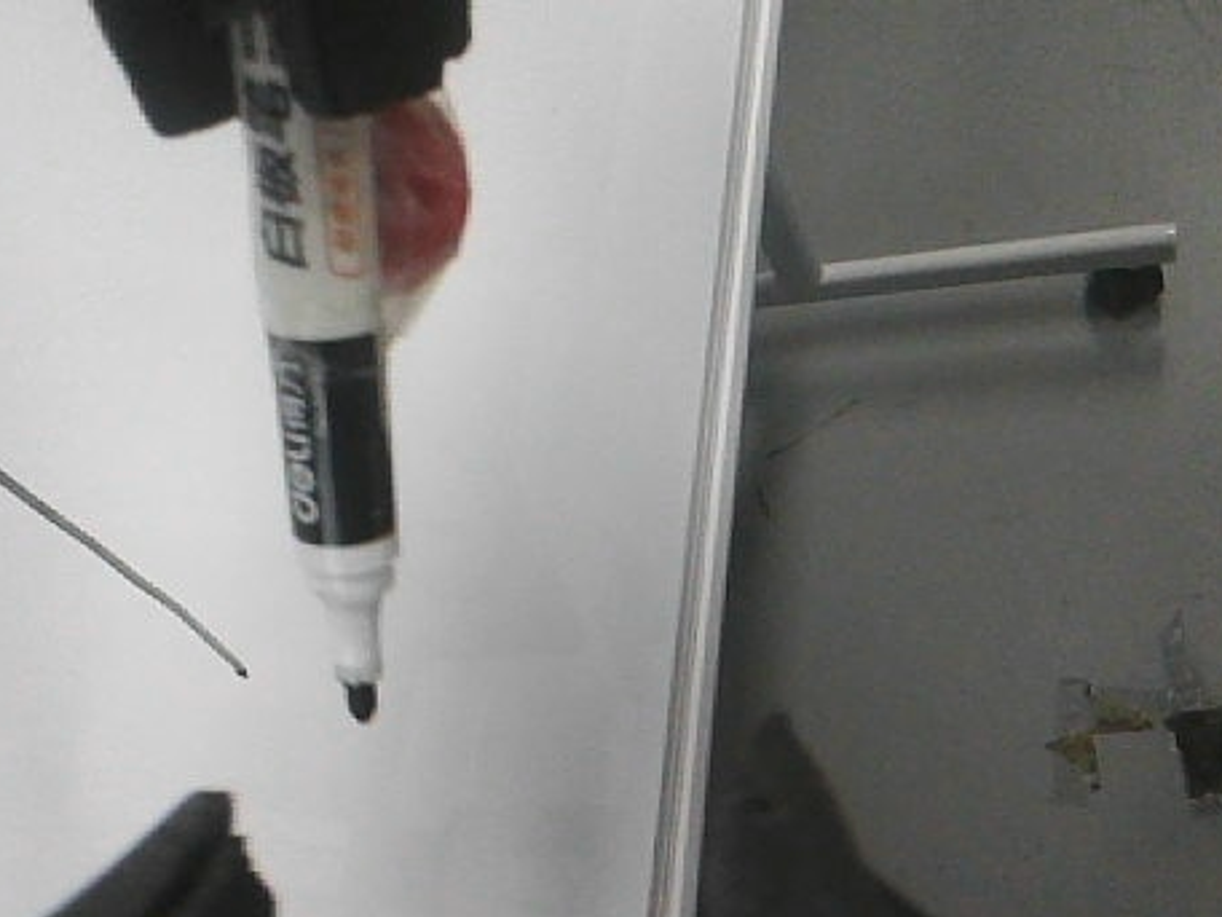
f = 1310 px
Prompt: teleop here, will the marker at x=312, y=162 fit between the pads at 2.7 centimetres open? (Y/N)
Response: Y.

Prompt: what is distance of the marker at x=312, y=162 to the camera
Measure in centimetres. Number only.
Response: 15.7

